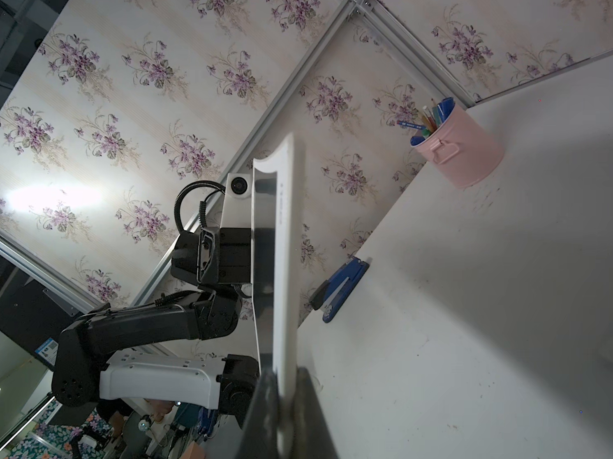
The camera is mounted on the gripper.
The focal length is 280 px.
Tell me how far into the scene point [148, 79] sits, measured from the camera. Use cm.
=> About 64.2 centimeters.
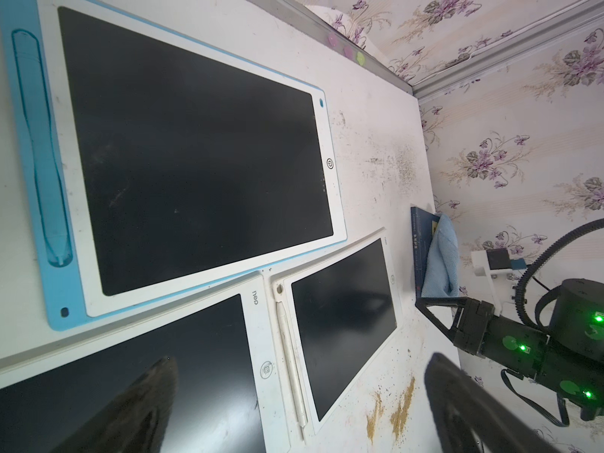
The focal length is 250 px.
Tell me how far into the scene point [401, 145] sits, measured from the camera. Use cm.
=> About 51.5 centimeters.
